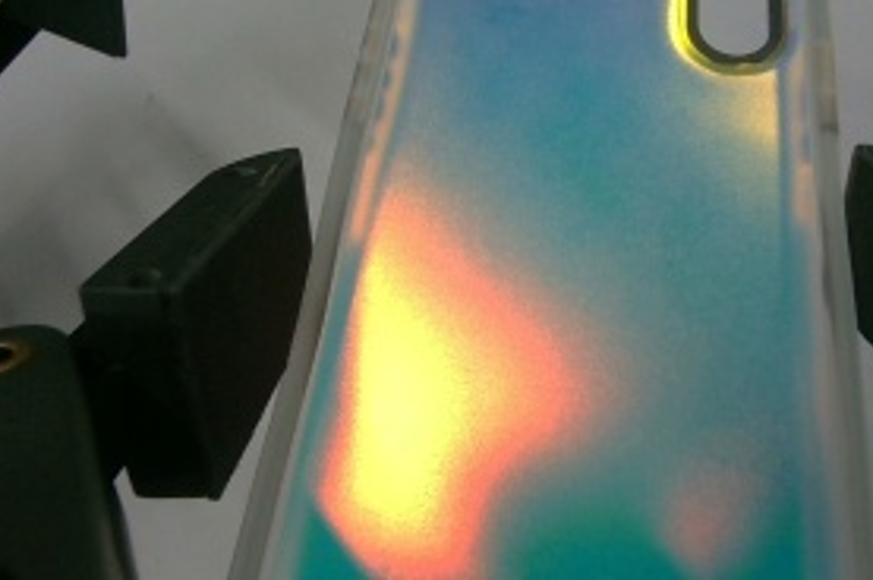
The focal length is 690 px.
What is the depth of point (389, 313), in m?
0.084
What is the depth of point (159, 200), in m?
0.292
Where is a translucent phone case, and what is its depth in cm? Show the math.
Location: (584, 250)
Endpoints: (323, 220), (843, 220)
Size in the image = 843 - 323 = 520 px
Physical size ≈ 6.7 cm
Depth = focal length · physical size / size in the image = 690 · 6.7 / 520 = 8.9 cm
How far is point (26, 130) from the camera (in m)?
0.365
